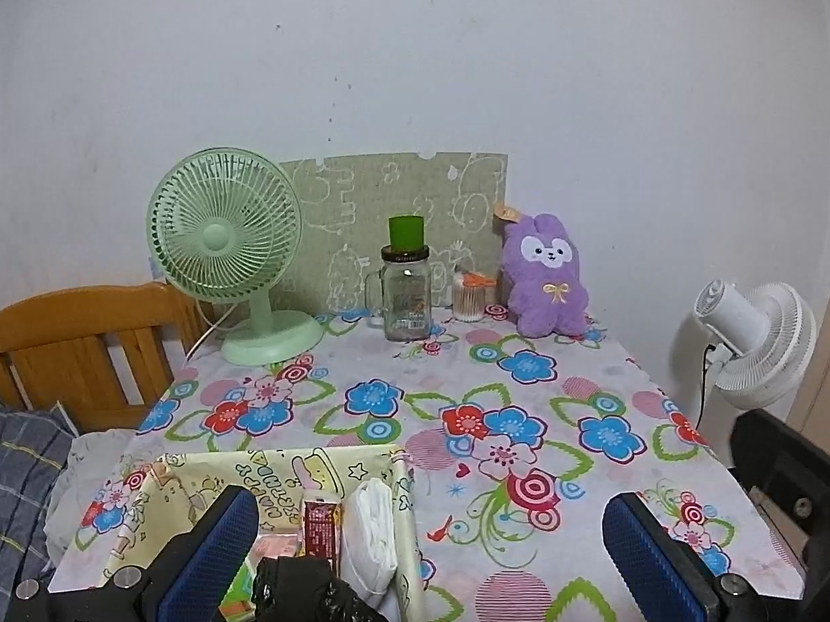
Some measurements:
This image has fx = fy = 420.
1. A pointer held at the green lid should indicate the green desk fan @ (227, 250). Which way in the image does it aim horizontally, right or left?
left
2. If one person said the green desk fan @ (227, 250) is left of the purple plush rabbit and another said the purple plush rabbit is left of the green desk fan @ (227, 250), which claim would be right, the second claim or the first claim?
the first claim
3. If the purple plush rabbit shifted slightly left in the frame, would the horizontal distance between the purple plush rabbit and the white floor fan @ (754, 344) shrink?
no
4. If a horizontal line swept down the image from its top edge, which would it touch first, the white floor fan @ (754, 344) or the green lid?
the green lid
